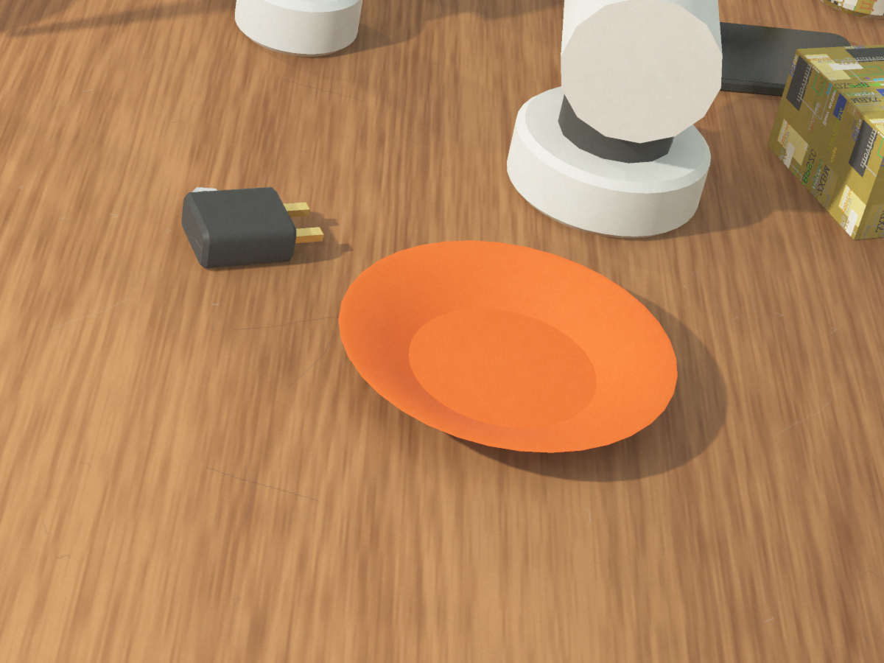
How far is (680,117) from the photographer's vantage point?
0.96m

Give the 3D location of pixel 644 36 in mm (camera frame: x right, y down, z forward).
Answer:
(99, -145, 938)

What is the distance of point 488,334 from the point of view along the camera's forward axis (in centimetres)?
90.8

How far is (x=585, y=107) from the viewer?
964 mm

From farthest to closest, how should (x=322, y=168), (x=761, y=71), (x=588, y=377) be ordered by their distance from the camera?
(x=761, y=71) → (x=322, y=168) → (x=588, y=377)

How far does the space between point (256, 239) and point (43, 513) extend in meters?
0.20

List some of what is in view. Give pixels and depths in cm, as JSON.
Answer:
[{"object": "plate", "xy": [507, 346], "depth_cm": 90.3}]

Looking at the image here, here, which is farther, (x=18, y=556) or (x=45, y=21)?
(x=45, y=21)

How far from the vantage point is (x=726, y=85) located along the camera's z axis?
3.770 ft

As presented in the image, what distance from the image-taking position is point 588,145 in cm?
99.6

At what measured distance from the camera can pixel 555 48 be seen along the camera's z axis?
1.16 meters

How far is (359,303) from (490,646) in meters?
0.20

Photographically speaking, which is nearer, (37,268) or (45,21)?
(37,268)

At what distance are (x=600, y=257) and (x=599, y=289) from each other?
0.06 m

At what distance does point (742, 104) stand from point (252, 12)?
11.65 inches

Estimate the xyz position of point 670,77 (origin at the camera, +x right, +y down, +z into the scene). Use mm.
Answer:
(114, -126, 950)

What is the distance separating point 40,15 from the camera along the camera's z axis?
3.574ft

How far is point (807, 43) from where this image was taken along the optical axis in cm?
120.5
